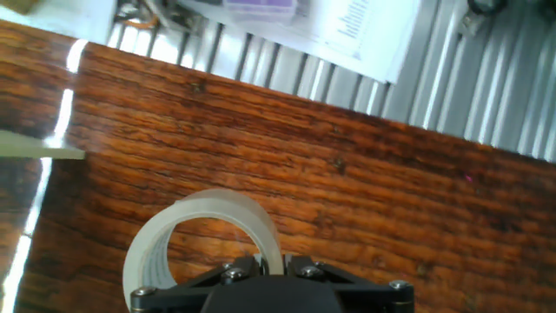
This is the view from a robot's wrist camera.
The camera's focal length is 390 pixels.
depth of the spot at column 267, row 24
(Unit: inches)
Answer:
That's 22.2 in.
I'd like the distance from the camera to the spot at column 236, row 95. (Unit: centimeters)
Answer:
It's roughly 56.1 cm from the lens.
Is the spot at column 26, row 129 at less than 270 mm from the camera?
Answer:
No
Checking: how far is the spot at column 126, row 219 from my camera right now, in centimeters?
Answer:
The camera is 55.7 cm from the spot at column 126, row 219.
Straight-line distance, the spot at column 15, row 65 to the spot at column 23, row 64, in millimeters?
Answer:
About 12 mm apart.
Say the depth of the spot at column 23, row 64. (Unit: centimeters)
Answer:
56.6 cm from the camera.
